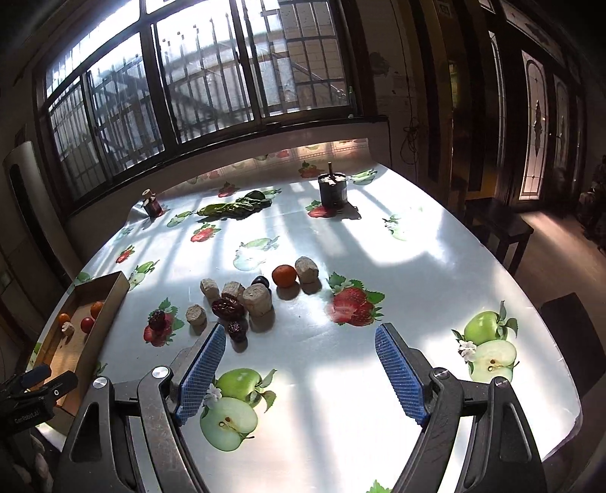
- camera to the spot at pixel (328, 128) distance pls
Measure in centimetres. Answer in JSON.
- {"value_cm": 116.4}
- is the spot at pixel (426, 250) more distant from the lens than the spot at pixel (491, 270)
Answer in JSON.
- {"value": true}
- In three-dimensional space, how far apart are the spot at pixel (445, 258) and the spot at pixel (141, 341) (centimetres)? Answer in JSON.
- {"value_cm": 44.0}
